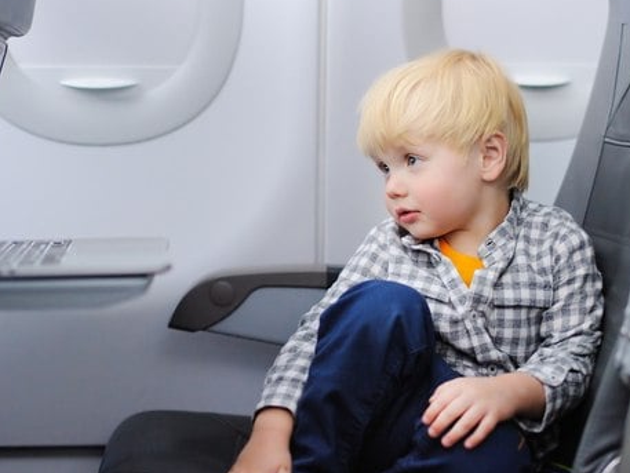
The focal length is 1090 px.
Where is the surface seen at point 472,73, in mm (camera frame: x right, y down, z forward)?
(218, -226, 1498)

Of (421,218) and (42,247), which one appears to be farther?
(421,218)

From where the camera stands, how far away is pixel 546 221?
150 cm

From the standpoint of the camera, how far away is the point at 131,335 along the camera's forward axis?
1.91m

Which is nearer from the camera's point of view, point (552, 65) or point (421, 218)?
point (421, 218)

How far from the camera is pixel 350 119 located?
1.88m

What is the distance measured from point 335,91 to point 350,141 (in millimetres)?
90

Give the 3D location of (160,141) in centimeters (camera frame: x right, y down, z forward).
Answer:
(-26, -16, 187)

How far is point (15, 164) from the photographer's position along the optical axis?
1850mm

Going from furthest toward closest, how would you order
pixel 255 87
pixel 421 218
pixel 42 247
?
pixel 255 87 → pixel 421 218 → pixel 42 247

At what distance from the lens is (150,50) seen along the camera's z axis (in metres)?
1.84

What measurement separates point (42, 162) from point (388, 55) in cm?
62

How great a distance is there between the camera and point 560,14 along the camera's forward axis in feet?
6.17

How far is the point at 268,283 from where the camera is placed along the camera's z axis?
5.89ft

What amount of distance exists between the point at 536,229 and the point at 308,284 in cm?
43

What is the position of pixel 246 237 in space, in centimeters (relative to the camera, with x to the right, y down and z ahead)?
(-12, 0, 190)

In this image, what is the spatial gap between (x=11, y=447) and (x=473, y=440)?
986 mm

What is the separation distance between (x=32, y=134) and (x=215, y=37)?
1.14ft

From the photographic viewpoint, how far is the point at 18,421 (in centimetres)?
190

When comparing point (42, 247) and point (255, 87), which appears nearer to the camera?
point (42, 247)

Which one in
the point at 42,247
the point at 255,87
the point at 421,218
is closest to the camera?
the point at 42,247

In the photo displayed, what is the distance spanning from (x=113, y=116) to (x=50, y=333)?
0.39 m

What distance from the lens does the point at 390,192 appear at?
149 cm
